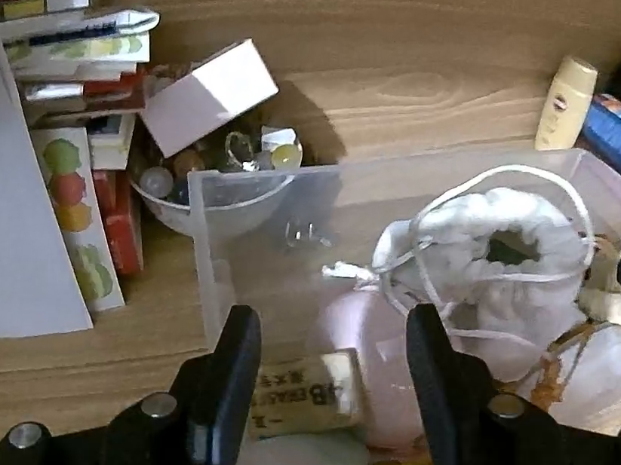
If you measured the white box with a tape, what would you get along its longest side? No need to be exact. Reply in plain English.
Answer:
7 cm or so.
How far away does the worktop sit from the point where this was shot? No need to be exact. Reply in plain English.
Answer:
The depth is 36 cm.
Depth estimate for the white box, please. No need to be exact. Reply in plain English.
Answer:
It's about 23 cm away.
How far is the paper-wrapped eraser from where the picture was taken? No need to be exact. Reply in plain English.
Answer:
I'd say 13 cm.
